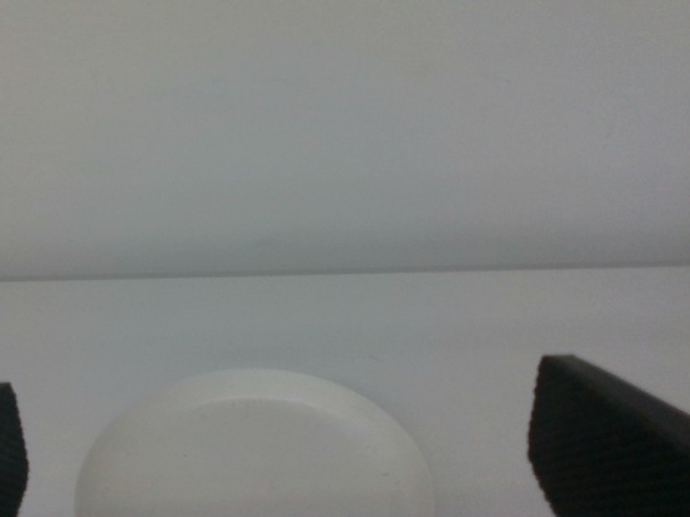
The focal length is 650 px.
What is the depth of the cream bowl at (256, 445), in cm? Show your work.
Real size: about 19.2 cm
Edge pixels: (95, 443), (414, 443)
Size in the image = 414 - 95 = 319 px
Distance from the camera = focal length * real size / size in the image = 650 * 19.2 / 319 = 39.1 cm
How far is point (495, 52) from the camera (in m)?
0.582
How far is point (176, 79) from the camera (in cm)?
57.3
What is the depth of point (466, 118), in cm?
60.9
